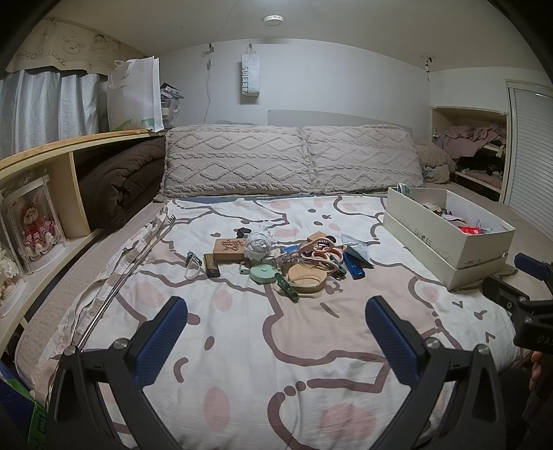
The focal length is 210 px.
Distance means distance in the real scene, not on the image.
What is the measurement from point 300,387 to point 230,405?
0.244 ft

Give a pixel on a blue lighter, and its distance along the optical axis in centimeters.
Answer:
[353, 266], 38.4 centimeters

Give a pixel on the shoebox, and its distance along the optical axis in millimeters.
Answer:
(435, 246), 342 millimeters

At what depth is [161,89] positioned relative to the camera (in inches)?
29.33

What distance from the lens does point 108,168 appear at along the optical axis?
1.572ft

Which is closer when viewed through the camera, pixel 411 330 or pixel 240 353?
pixel 411 330

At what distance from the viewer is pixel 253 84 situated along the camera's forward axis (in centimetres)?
105.0

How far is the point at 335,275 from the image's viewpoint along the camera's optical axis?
37.2 cm

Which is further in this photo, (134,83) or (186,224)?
(134,83)

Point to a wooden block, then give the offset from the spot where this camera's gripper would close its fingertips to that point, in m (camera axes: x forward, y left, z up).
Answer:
(229, 248), offset (0.288, 0.091, 0.012)

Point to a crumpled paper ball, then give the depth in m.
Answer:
[258, 242], 0.382 m

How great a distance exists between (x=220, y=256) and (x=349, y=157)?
0.823 meters

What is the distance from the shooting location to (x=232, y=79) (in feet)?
3.607

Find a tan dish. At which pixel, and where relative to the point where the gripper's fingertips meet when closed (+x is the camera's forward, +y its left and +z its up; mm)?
[306,276], offset (218, -53, -30)

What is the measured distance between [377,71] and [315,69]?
1.645 ft

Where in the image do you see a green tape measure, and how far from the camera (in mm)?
(263, 274), 359 mm

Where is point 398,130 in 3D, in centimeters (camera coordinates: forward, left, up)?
(97.1, -72.2, 62.2)

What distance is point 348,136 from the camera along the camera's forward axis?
37.50 inches

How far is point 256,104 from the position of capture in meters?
1.198

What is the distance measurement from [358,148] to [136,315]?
1.085m

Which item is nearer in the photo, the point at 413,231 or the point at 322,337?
the point at 322,337

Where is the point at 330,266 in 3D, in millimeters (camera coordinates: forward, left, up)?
(379, -103, -53)

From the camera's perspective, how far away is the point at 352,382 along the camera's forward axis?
0.180 m
